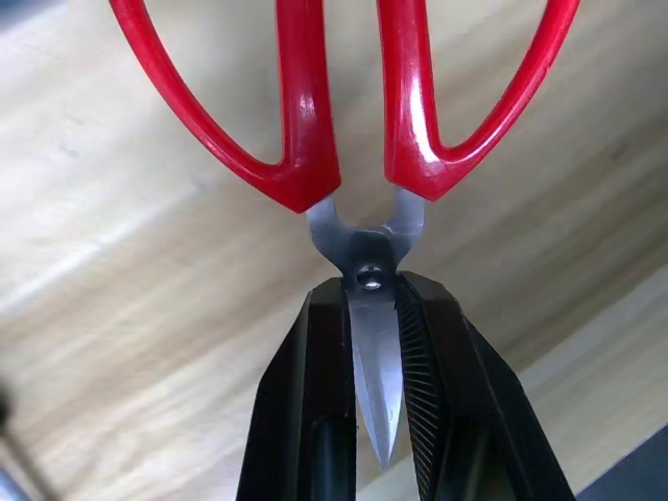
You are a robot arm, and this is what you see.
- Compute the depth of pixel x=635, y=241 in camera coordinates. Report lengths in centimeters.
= 18.6
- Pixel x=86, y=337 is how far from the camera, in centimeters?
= 16.8
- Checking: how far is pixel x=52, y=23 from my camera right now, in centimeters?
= 18.3
